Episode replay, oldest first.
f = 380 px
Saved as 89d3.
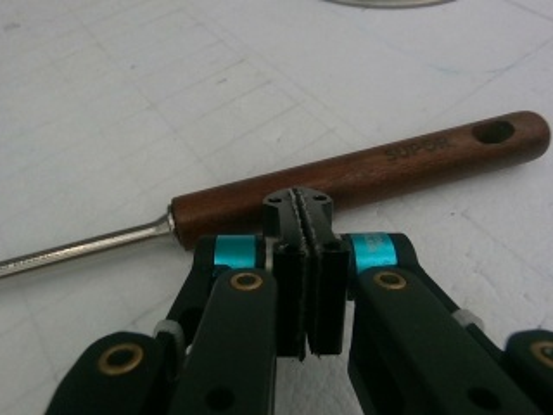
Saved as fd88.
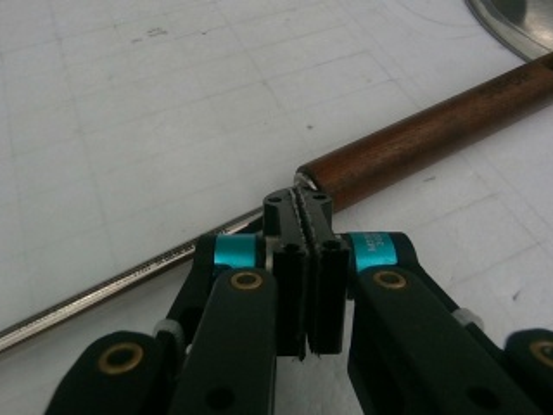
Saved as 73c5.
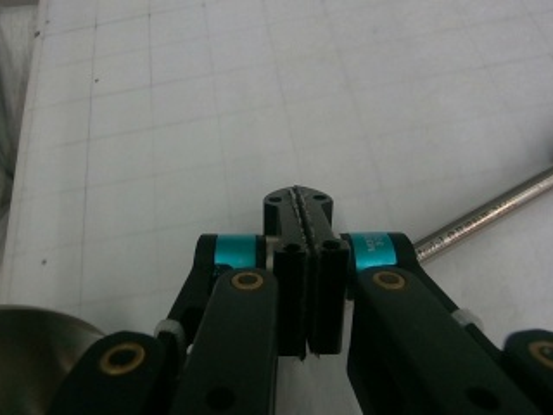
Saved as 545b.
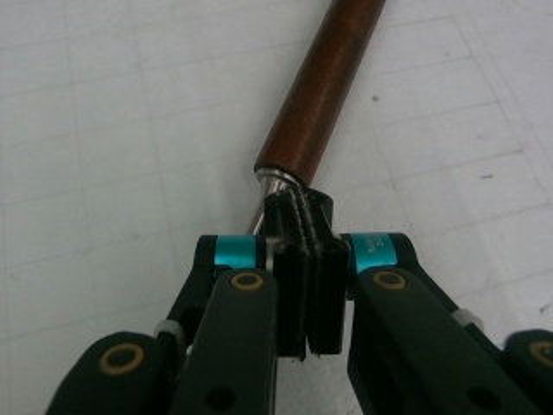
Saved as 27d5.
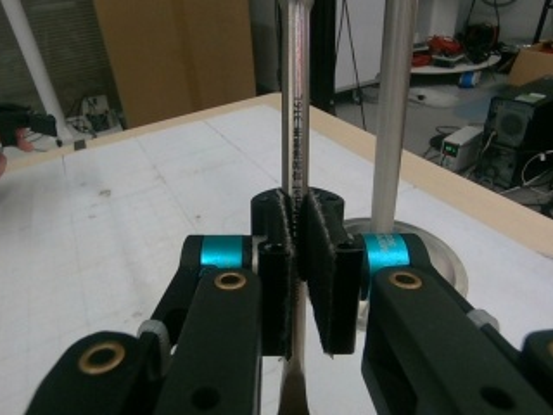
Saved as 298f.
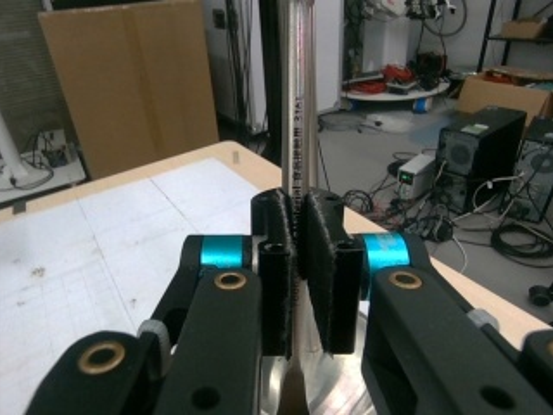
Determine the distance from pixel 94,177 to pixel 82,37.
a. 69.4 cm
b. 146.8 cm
a
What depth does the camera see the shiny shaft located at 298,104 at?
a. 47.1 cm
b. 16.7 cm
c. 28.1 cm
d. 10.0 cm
d
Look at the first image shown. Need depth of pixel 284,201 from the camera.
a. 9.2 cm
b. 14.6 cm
a
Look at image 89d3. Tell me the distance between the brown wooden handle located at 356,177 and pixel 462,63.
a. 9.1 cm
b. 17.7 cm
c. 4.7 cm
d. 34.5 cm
a
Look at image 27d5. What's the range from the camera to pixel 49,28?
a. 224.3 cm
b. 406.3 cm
a
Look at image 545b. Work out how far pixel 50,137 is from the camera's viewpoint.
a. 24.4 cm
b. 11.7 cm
b
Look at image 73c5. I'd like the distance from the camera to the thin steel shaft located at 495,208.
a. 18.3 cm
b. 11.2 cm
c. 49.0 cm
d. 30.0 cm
b
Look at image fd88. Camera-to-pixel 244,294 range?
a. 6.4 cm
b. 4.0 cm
a
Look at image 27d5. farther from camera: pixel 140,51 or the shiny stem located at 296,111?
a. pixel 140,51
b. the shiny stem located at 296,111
a
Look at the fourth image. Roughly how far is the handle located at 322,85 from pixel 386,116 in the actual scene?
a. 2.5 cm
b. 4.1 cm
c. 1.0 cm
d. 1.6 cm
b
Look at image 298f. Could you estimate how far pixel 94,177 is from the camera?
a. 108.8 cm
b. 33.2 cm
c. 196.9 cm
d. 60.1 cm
c
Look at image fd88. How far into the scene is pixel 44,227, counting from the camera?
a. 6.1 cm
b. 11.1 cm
b
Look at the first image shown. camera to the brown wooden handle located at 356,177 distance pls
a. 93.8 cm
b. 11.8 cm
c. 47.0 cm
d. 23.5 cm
b
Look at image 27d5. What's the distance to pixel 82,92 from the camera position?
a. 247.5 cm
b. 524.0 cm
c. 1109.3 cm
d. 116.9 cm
a
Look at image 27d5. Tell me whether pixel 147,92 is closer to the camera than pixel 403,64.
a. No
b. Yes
a
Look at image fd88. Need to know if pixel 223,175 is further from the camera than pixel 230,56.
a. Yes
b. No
b
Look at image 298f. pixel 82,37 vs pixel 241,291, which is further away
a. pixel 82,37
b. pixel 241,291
a
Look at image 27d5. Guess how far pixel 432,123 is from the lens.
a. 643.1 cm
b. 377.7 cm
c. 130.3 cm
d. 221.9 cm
d
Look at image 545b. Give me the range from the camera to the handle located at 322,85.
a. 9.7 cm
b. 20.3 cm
a
